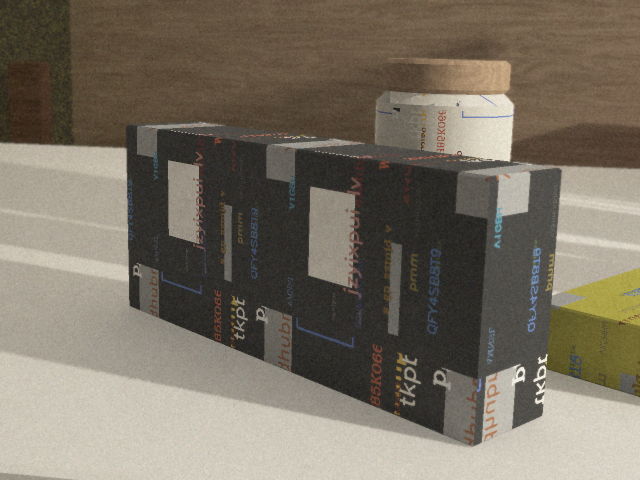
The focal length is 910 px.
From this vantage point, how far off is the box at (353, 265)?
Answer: 314mm
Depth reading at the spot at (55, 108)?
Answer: 3737mm
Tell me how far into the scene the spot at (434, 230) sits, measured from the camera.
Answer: 286mm
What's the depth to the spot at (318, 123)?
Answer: 3352mm
